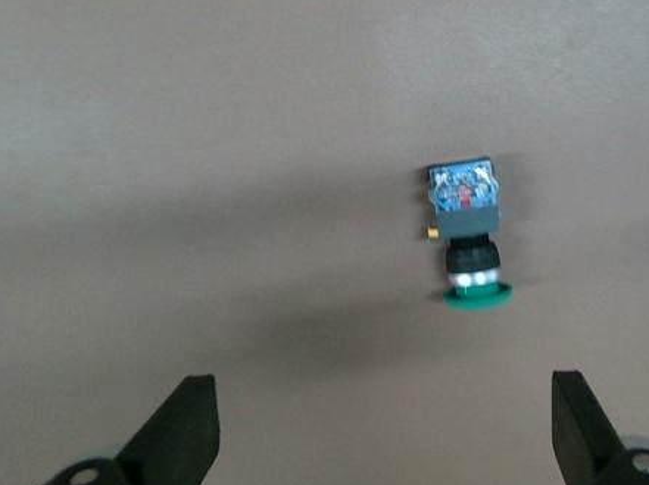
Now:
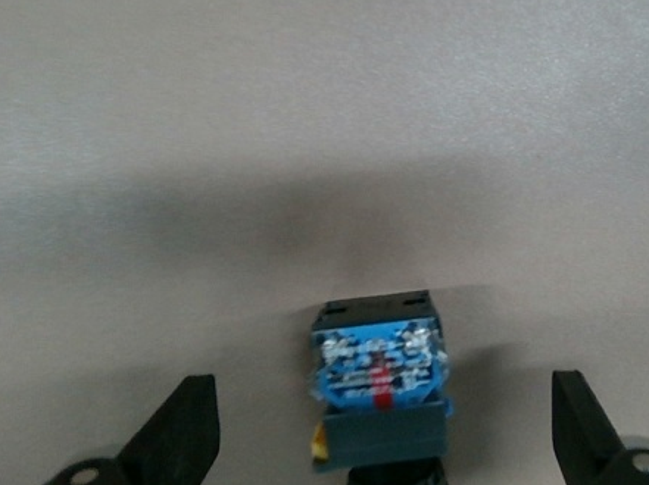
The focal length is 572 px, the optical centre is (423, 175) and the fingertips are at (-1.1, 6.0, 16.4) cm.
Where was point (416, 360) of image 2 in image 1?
[482, 183]
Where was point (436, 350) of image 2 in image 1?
[492, 178]
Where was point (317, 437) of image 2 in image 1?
[431, 226]
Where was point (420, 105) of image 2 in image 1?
[478, 54]
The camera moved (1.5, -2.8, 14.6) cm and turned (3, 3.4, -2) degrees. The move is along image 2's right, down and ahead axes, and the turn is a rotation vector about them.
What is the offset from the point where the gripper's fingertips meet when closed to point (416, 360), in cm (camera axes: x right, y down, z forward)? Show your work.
Same point in image 1: (482, 183)
Lens distortion: small
With the camera's turn undone = (482, 183) rotated by (-3, -3.4, 2) degrees = (447, 214)
Disparity in y = 214 − 360 = -146 px
Pixels from centre = 214 − 175 = 39 px
Depth = (focal length × move down − pixels from centre × move ahead) / disparity = (572 × (-2.8) − 39 × 14.6) / (-146) = (-1601.6 − 569.4) / (-146) = -2171 / (-146) = 14.9 cm
Right of the camera = (x − centre x) × depth / focal length = (416 − 423) × 14.9 / 572 = -0.2 cm
Down from the camera = (y − centre y) × depth / focal length = (360 − 175) × 14.9 / 572 = 4.8 cm
From the fingertips = (right, down, depth) − fingertips = (-0.2, 4.8, 14.9) − (-1.1, 6.0, 16.4) = (0.9, -1.2, -1.5) cm
Between the fingers? maybe
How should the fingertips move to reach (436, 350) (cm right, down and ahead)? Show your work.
Same point in image 1: (492, 178)
Lens distortion: small
With the camera's turn undone = (492, 178) rotated by (-3, -3.4, 2) degrees = (457, 210)
Disparity in y = 210 − 350 = -140 px
Pixels from centre = 210 − 175 = 35 px
Depth = (focal length × move down − pixels from centre × move ahead) / disparity = (572 × (-2.8) − 35 × 14.6) / (-140) = (-1601.6 − 511) / (-140) = -2112.6 / (-140) = 15.1 cm
Right of the camera = (x − centre x) × depth / focal length = (436 − 423) × 15.1 / 572 = 0.3 cm
Down from the camera = (y − centre y) × depth / focal length = (350 − 175) × 15.1 / 572 = 4.6 cm
From the fingertips = (right, down, depth) − fingertips = (0.3, 4.6, 15.1) − (-1.1, 6.0, 16.4) = (1.4, -1.4, -1.3) cm
Between the fingers? maybe
